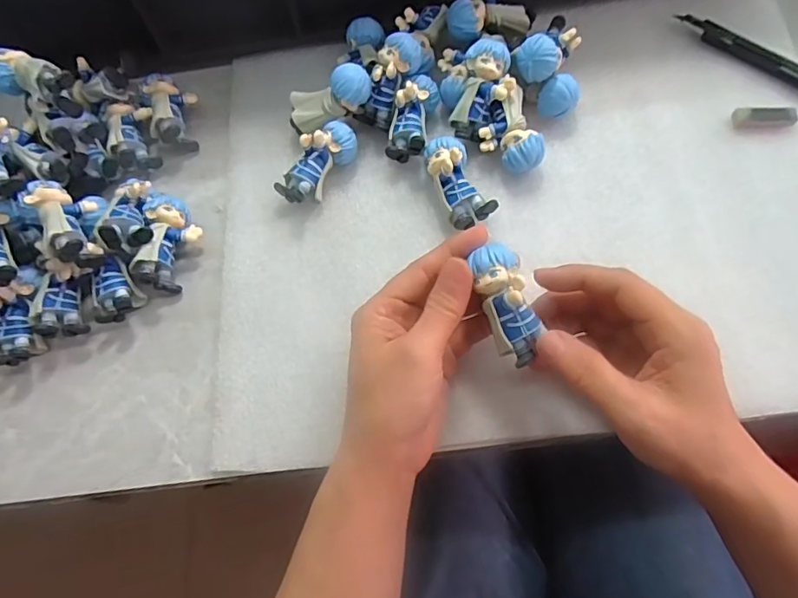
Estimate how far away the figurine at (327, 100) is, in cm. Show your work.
Edges: (290, 121), (369, 76)
Actual span ~ 6.2 cm
Apparent span = sqrt((369 - 290)**2 + (121 - 76)**2) = 91 px
Focal length ~ 530 px
Depth = focal length * actual span / apparent span = 530 * 6.2 / 91 = 36.1 cm
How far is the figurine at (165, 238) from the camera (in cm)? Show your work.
Edges: (180, 200), (148, 284)
Actual span ~ 5.8 cm
Apparent span = sqrt((180 - 148)**2 + (284 - 200)**2) = 90 px
Depth = focal length * actual span / apparent span = 530 * 5.8 / 90 = 34.2 cm
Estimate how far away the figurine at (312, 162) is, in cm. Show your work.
Edges: (347, 124), (285, 198)
Actual span ~ 6.4 cm
Apparent span = sqrt((347 - 285)**2 + (198 - 124)**2) = 97 px
Depth = focal length * actual span / apparent span = 530 * 6.4 / 97 = 35.0 cm
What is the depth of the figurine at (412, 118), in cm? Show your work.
Edges: (425, 75), (397, 161)
Actual span ~ 6.0 cm
Apparent span = sqrt((425 - 397)**2 + (161 - 75)**2) = 90 px
Depth = focal length * actual span / apparent span = 530 * 6.0 / 90 = 35.3 cm
